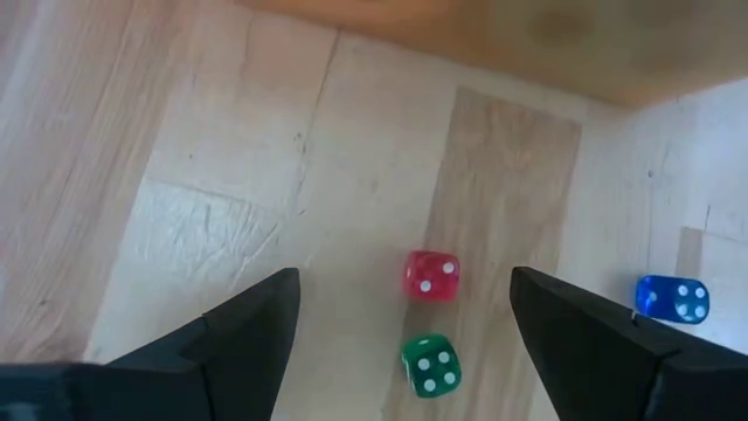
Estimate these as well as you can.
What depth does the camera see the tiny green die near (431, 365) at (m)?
0.104 m
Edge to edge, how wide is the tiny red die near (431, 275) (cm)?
1.6 cm
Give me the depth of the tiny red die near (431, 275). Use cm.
10.6 cm
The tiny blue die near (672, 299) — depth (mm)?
116 mm
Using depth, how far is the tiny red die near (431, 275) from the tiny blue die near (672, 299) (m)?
0.077 m
